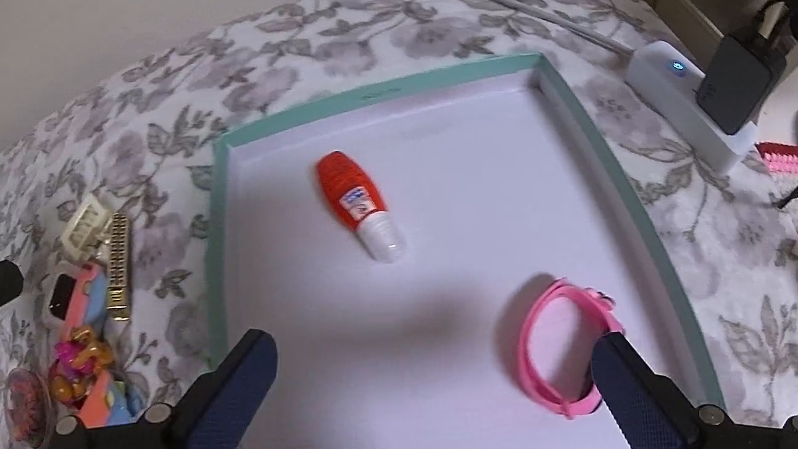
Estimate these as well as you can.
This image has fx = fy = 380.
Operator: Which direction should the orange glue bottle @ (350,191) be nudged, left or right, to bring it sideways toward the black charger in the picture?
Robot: right
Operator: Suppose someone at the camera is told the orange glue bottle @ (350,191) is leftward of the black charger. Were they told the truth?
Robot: yes
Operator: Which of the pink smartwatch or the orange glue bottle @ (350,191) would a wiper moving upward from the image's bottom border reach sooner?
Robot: the pink smartwatch
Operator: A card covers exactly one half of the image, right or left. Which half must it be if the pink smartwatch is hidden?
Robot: right
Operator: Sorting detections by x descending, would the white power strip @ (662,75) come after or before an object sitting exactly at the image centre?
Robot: before
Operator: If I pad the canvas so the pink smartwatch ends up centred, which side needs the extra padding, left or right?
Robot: right
